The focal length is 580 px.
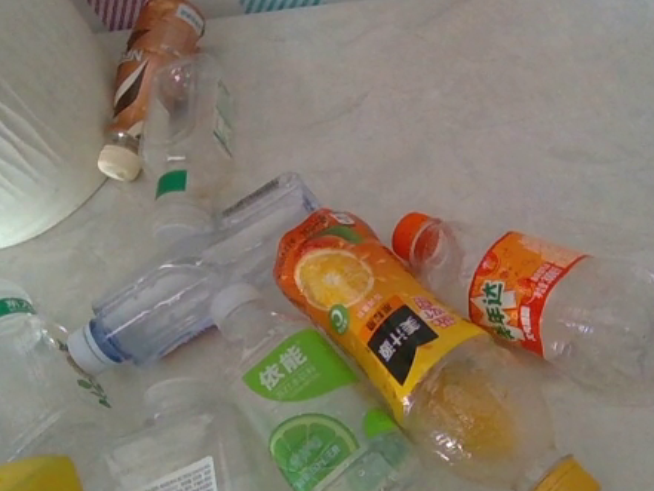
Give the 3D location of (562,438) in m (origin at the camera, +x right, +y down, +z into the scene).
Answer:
(0.119, 0.097, 0.284)

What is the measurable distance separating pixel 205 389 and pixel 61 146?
0.254 m

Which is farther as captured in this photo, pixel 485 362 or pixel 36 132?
pixel 36 132

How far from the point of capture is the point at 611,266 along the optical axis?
273mm

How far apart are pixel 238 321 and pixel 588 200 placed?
22.2 centimetres

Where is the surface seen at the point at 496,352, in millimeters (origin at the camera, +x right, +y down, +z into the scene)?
(80, 51, 271)

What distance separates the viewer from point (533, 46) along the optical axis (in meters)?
0.431

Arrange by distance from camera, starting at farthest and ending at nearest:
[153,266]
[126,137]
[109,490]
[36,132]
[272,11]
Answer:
[272,11] → [126,137] → [36,132] → [153,266] → [109,490]

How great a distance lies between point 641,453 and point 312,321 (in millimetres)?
179

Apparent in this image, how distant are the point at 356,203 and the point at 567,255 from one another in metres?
0.165

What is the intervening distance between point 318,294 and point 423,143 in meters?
0.161

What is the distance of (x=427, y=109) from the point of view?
1.422ft

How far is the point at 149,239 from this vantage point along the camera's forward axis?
0.461m

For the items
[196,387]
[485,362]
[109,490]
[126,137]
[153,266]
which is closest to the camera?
[485,362]

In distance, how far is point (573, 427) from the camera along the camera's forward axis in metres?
0.284

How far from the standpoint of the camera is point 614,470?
0.268m

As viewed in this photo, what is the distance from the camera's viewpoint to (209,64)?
0.485m

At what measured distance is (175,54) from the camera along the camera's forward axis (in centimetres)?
50.7

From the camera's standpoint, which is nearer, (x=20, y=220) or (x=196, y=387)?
(x=196, y=387)

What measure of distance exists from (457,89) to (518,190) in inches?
4.21

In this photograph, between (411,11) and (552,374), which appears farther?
(411,11)

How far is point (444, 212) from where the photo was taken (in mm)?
380

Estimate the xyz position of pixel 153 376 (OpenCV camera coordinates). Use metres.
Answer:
(-0.115, 0.087, 0.390)
